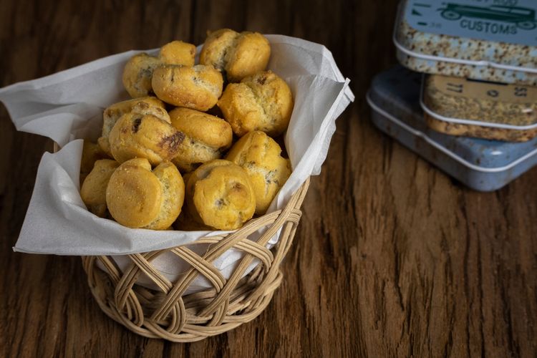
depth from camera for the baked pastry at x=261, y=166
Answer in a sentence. The camera is separated from the baked pastry at x=261, y=166 by 696mm.
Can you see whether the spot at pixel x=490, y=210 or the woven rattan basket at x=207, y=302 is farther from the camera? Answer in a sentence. In this photo, of the spot at pixel x=490, y=210 and the woven rattan basket at x=207, y=302, the more distant one is the spot at pixel x=490, y=210.
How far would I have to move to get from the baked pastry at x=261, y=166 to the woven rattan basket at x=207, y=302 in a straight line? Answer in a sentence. The vector from the baked pastry at x=261, y=166 to the woven rattan basket at x=207, y=302 has a length of 102mm.
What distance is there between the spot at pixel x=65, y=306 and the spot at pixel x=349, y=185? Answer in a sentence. The distance separating the spot at pixel x=65, y=306 and the spot at pixel x=349, y=185 is roughly 254mm.
